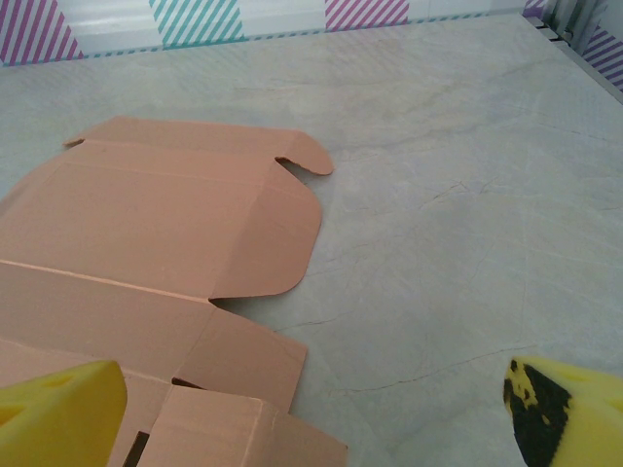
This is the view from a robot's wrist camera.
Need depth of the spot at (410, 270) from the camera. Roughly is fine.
Around 0.19 m.
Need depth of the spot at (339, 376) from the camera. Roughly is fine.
Around 0.16 m.
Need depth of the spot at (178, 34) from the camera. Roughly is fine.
Around 0.40 m.
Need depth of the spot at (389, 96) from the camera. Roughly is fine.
Around 0.30 m.
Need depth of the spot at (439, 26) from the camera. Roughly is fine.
Around 0.37 m.
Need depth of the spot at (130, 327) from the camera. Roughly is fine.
Around 0.16 m.
